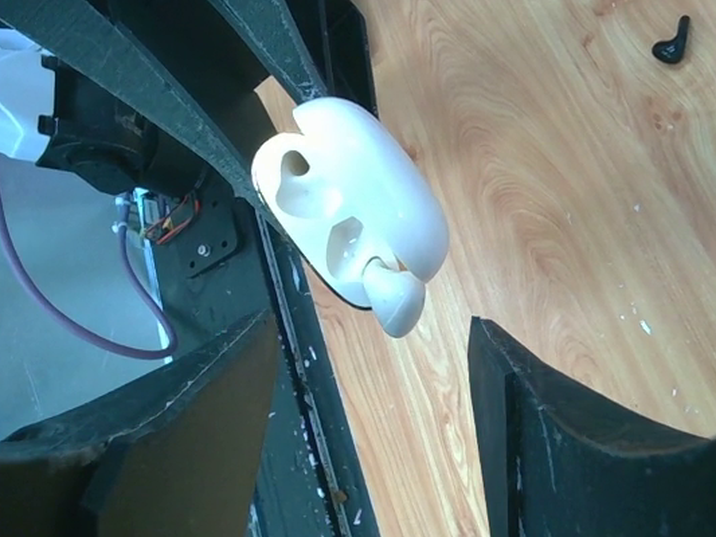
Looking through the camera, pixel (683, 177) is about 31.9 centimeters away.
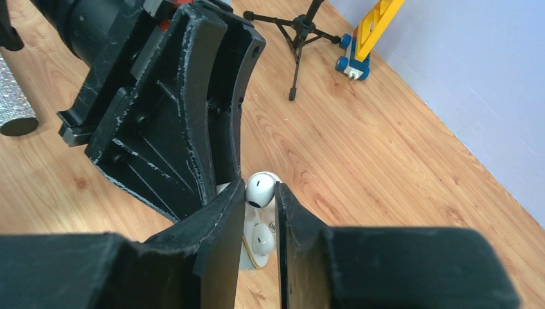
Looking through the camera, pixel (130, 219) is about 34.1 centimeters away.
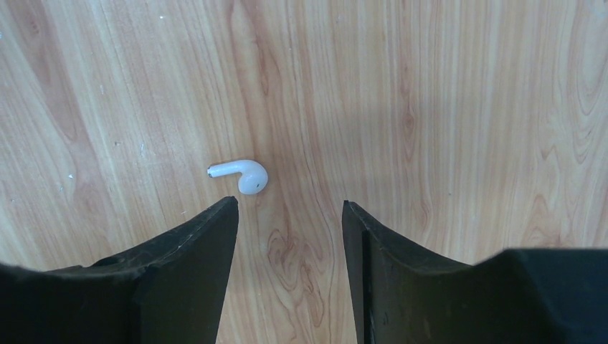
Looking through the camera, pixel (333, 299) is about 20.7 centimeters away.
